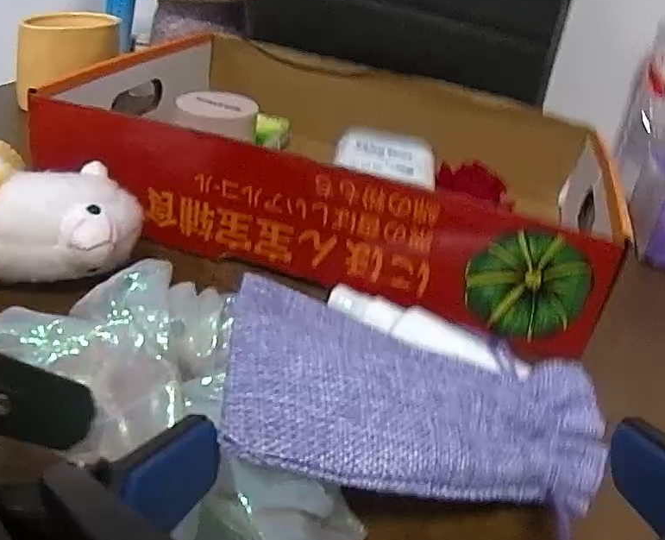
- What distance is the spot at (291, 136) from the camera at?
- 52.2 cm
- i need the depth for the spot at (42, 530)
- 8.1 cm
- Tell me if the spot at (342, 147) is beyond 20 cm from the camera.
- Yes
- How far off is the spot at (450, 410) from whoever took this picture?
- 19.0 cm
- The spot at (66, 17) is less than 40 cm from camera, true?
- No
